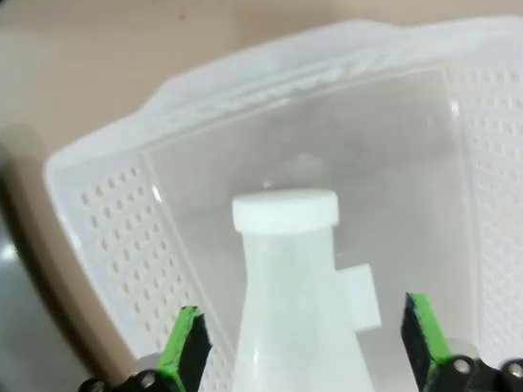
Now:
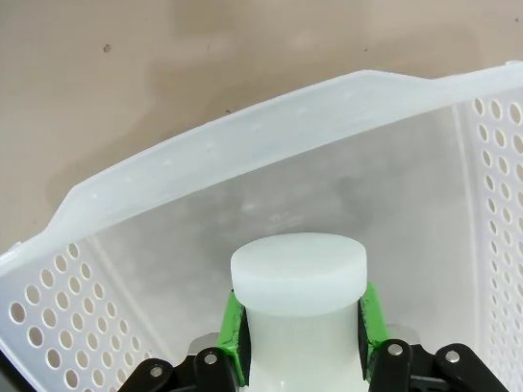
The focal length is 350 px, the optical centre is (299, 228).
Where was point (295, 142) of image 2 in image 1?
[319, 61]
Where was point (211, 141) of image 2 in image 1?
[268, 56]
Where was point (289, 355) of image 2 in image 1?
[303, 252]
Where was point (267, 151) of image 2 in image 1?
[302, 65]
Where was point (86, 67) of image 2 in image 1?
[166, 30]
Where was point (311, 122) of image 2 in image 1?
[330, 50]
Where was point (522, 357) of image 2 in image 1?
[511, 306]
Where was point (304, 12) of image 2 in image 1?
[334, 4]
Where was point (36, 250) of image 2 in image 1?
[127, 126]
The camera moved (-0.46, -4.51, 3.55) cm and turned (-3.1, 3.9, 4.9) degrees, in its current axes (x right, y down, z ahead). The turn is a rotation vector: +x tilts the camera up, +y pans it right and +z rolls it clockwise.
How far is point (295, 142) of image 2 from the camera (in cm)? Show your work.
In image 1: (319, 61)
Lens distortion: too large to triangulate
Depth by eye ≈ 7.2 cm
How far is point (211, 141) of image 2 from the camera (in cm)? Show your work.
In image 1: (268, 56)
Lens distortion: too large to triangulate
Depth by eye ≈ 7.0 cm
